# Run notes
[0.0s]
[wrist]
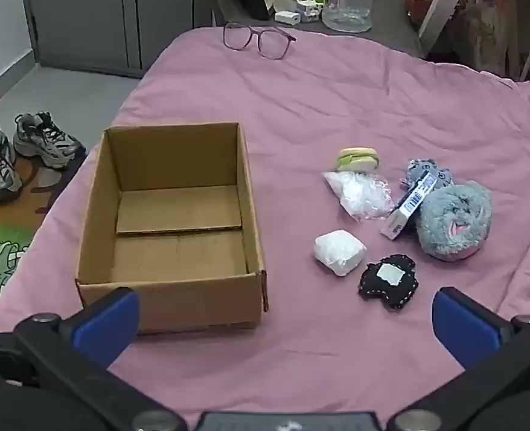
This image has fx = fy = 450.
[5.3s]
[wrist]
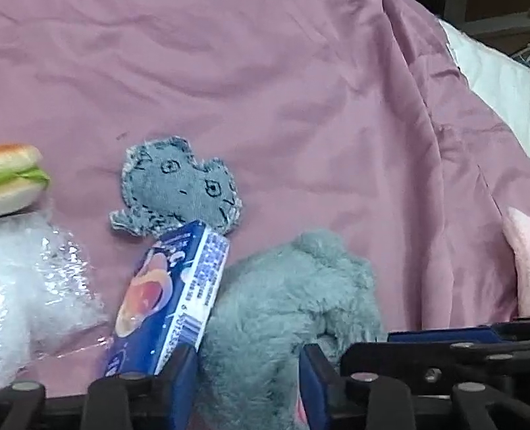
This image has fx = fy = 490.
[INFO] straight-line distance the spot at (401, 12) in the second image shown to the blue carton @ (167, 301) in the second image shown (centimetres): 49.3
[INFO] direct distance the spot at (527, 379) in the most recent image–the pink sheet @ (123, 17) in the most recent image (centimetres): 33.5
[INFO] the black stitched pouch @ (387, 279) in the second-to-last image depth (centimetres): 44.2
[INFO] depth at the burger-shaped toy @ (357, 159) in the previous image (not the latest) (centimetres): 54.3
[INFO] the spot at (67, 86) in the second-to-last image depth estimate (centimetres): 153.6
